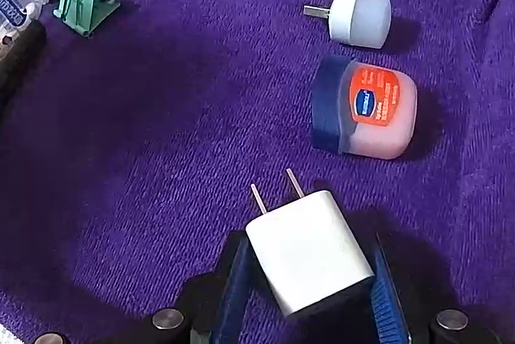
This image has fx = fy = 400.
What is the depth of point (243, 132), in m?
0.150
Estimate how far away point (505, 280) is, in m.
0.090
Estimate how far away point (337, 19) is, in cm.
15.4
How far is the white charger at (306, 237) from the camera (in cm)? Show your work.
Actual size ≈ 2.6 cm
Endpoints: (258, 260), (345, 220)
Size in the image = sqrt((345 - 258)^2 + (260 - 220)^2) = 96 px
Distance from the camera = focal length * actual size / size in the image = 400 * 2.6 / 96 = 10.8 cm
